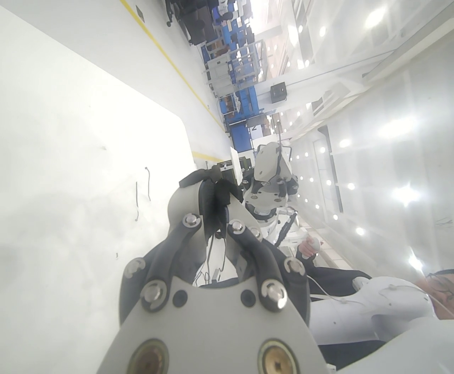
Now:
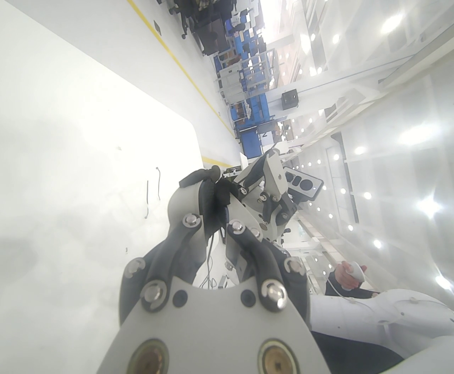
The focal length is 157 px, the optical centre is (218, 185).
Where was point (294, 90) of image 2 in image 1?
[282, 83]
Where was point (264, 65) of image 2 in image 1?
[252, 57]
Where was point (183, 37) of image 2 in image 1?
[169, 24]
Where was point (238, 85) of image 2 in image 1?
[227, 77]
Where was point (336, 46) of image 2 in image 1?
[322, 39]
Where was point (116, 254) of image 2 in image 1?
[107, 259]
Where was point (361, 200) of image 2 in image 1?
[346, 190]
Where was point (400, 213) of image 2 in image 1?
[380, 202]
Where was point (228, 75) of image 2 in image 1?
[216, 66]
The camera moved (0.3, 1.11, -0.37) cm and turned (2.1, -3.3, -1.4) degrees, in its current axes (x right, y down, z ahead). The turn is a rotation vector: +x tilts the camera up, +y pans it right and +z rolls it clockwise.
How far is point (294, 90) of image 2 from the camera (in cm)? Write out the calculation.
In image 1: (282, 83)
Lens distortion: small
Without the rotation = (282, 83) rotated by (-2.1, 3.3, 1.4) degrees = (294, 90)
Shift in x = 294 − 294 = 0 px, too small to triangulate
Depth ≈ 425.3 cm
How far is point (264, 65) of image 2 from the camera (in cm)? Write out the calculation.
In image 1: (252, 57)
Lens distortion: small
Without the rotation = (252, 57) rotated by (-2.1, 3.3, 1.4) degrees = (264, 65)
Shift in x = 264 − 264 = 0 px, too small to triangulate
Depth ≈ 445.0 cm
